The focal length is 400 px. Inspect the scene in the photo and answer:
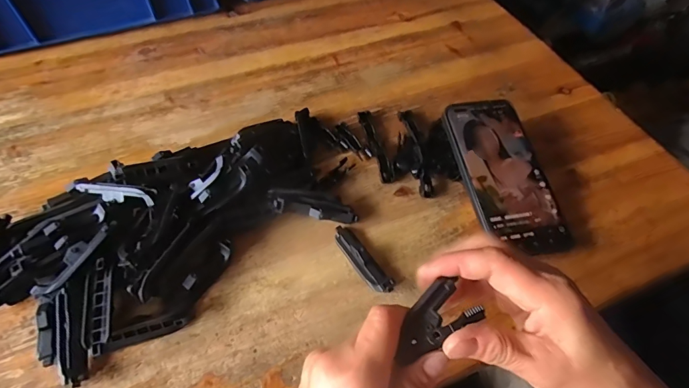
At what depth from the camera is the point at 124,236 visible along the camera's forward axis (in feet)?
1.061

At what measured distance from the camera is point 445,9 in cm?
61.8

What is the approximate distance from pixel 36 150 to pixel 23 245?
14.8 centimetres

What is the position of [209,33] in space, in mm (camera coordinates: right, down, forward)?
(-187, -222, 553)

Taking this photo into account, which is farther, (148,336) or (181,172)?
(181,172)

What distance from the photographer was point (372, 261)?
0.340 metres

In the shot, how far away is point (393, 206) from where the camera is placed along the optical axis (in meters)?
0.387

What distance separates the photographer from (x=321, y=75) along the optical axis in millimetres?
500

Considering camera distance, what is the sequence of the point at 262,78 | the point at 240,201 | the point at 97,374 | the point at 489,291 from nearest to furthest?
the point at 489,291 → the point at 97,374 → the point at 240,201 → the point at 262,78

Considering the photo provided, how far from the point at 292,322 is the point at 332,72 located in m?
0.318

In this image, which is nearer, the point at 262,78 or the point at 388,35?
the point at 262,78

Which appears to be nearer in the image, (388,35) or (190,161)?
(190,161)

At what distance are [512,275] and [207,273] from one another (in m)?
0.234

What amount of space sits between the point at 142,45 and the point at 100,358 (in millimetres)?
407

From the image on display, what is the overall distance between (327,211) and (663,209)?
0.326 metres

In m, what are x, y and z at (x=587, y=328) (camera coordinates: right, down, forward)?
(0.126, 0.069, 0.208)

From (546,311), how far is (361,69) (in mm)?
382

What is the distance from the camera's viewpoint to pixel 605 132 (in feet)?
1.509

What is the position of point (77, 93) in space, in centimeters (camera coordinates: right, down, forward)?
(-31.4, -11.8, 47.1)

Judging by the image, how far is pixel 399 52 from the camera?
532mm

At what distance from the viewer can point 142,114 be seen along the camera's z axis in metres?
0.451

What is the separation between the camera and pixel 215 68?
1.651 ft

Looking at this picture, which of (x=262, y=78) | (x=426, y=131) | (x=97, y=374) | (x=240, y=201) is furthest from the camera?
(x=262, y=78)
